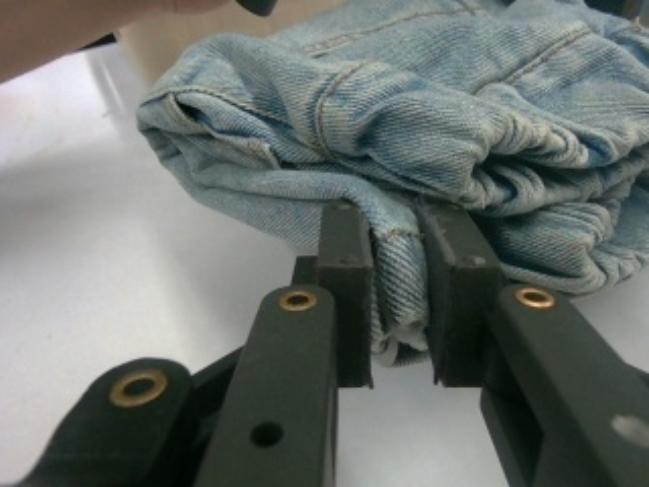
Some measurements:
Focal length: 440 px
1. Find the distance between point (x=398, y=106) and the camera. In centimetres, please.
9.6 centimetres
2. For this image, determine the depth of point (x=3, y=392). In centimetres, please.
19.8 centimetres
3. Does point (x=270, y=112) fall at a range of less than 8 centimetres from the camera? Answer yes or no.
no
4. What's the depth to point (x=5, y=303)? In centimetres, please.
23.5 centimetres
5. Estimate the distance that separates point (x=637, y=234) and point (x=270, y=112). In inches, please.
5.1 inches
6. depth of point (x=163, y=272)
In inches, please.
9.2 inches
